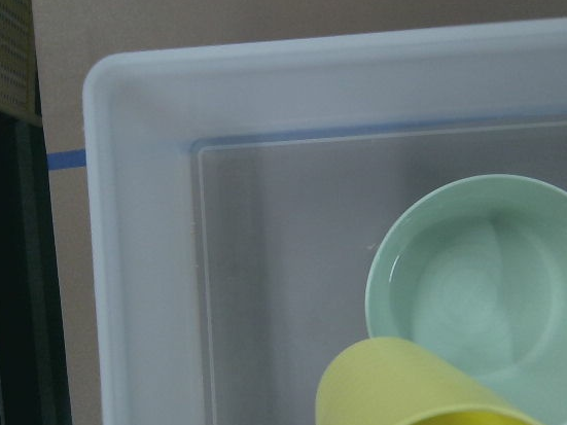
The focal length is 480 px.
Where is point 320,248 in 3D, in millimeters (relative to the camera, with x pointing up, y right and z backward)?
(-20, 20, -263)

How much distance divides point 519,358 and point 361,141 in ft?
0.470

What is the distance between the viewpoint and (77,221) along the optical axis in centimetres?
27.6

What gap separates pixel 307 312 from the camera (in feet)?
0.859

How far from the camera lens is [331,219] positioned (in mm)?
263

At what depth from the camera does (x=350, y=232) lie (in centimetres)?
26.2

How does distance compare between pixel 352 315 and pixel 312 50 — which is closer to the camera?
pixel 312 50

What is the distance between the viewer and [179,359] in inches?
9.55

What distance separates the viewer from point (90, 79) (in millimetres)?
173

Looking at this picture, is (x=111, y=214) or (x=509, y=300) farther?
(x=509, y=300)

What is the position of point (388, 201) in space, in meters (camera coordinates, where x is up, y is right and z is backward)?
(0.006, 0.057, -0.261)

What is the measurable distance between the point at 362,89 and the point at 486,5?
0.354 feet

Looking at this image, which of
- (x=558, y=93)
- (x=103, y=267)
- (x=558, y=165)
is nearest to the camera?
(x=103, y=267)

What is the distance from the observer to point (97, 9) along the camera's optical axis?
279 mm

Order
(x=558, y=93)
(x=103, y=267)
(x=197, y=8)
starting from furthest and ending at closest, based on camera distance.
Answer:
1. (x=197, y=8)
2. (x=558, y=93)
3. (x=103, y=267)

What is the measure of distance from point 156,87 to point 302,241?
0.375 ft

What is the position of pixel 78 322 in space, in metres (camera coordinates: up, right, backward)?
(-0.063, -0.117, -0.273)

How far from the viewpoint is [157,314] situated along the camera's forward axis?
0.712 feet

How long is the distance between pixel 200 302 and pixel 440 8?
0.684 ft

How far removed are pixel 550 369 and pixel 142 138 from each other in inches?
8.93

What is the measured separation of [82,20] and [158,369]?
0.662ft

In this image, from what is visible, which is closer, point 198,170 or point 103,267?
point 103,267

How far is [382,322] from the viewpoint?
9.71 inches
